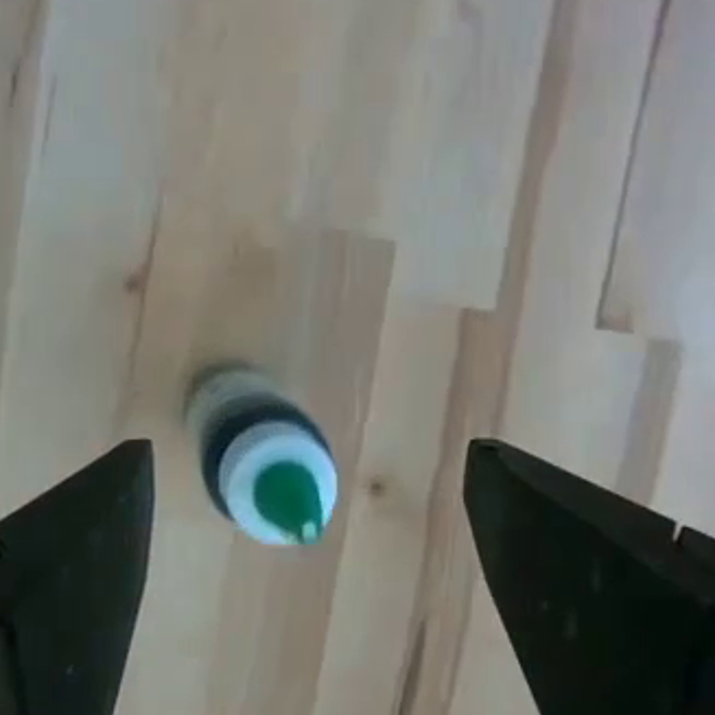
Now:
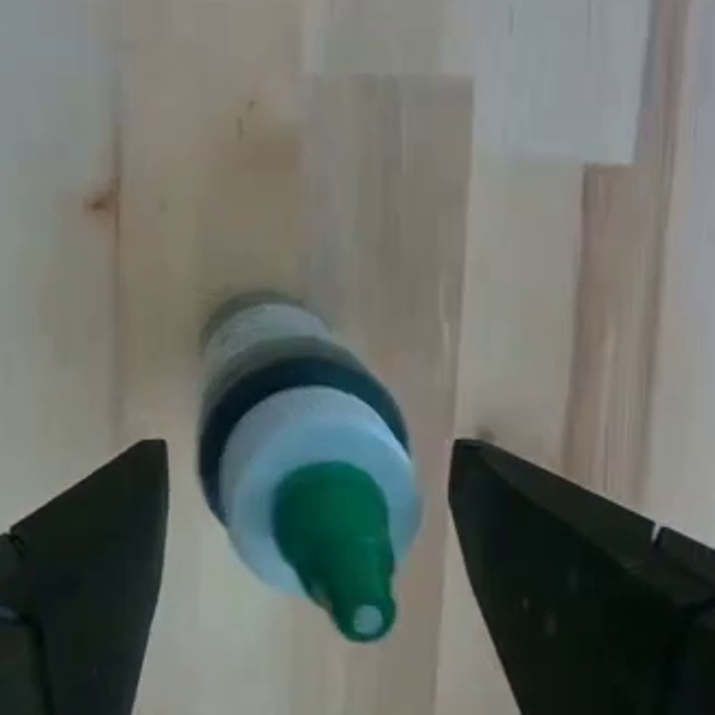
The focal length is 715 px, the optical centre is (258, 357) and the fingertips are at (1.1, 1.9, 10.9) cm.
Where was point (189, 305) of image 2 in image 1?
[185, 363]
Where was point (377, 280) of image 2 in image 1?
[318, 364]
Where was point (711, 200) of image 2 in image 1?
[542, 344]
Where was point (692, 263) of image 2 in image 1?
[526, 385]
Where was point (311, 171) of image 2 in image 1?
[282, 285]
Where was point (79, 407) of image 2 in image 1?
[90, 427]
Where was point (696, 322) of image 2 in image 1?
[526, 426]
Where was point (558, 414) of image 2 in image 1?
[429, 476]
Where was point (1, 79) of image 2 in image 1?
[79, 189]
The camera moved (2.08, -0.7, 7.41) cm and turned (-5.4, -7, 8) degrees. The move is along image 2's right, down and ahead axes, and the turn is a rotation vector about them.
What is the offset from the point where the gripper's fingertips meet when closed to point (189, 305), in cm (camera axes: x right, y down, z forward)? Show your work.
Match in image 1: (185, 363)
Lens distortion: small
With the camera's turn undone = (185, 363) rotated by (5.4, 7, -8) degrees = (269, 300)
Shift in x = 269 - 189 = 80 px
Pixels from centre = 269 - 258 = 11 px
Depth = (focal length * move right - pixels from centre * move ahead) / shift = (715 * 2.08 - 11 * 7.41) / 80 = (1487.2 - 81.51) / 80 = 1405.69 / 80 = 17.6 cm
Right of the camera = (x - centre x) * depth / focal length = (189 - 258) * 17.6 / 715 = -1.7 cm
Down from the camera = (y - centre y) * depth / focal length = (305 - 357) * 17.6 / 715 = -1.3 cm
From the fingertips = (right, down, depth) - fingertips = (-1.7, -1.3, 17.6) - (1.1, 1.9, 10.9) = (-2.8, -3.2, 6.7) cm
Between the fingers? no
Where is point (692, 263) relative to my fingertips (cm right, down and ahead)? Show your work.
Match in image 1: (526, 385)
Lens distortion: small
With the camera's turn undone = (526, 385) rotated by (5.4, 7, -8) degrees = (628, 271)
Shift in x = 628 - 692 = -64 px
Pixels from centre = 628 - 258 = 370 px
Depth = (focal length * move right - pixels from centre * move ahead) / shift = (715 * 2.08 - 370 * 7.41) / (-64) = (1487.2 - 2741.7) / (-64) = -1254.5 / (-64) = 19.6 cm
Right of the camera ≈ 12.1 cm
Down from the camera ≈ -2.6 cm
From the fingertips = (right, down, depth) - fingertips = (12.1, -2.6, 19.6) - (1.1, 1.9, 10.9) = (11.0, -4.5, 8.7) cm
Between the fingers? no
